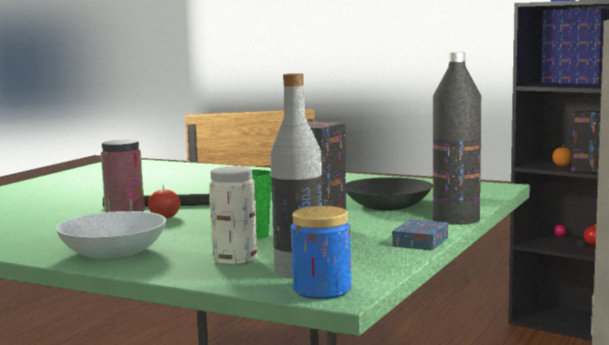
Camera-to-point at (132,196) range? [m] 1.70
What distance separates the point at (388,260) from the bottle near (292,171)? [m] 0.23
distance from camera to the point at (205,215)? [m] 1.71
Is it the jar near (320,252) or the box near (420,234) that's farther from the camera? box
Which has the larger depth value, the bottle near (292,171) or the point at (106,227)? point at (106,227)
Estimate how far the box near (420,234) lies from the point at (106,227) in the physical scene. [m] 0.55
